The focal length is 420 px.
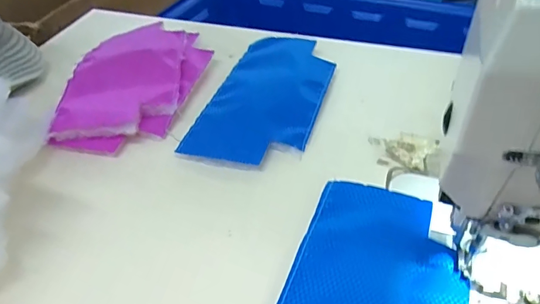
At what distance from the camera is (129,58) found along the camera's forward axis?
1.650 feet

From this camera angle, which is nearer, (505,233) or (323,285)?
(505,233)

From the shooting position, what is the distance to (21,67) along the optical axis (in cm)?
50.6

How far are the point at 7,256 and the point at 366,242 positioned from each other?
27.3 cm

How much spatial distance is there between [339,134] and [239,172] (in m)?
0.11

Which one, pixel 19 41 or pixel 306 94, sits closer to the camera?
pixel 306 94

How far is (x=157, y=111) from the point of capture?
451mm

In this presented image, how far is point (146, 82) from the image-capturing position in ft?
1.55

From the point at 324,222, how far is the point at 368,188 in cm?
5.3

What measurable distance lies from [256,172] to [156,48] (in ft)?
0.74

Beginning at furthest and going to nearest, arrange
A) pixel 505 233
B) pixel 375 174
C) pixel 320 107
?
pixel 320 107
pixel 375 174
pixel 505 233

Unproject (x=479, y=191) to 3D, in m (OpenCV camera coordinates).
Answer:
(0.116, 0.022, 0.234)

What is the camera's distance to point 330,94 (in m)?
0.48

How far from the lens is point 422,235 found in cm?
33.1

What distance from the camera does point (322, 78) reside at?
1.589 feet

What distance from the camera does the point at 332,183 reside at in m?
0.38

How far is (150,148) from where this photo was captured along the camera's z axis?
1.401ft

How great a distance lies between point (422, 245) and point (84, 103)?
36.7 cm

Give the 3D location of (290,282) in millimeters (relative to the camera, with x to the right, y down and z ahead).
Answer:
(15, 95, 307)

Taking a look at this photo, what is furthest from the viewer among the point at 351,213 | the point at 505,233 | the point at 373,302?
the point at 351,213

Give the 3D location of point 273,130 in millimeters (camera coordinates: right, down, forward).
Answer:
(4, -22, 429)

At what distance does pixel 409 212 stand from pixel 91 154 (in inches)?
11.92
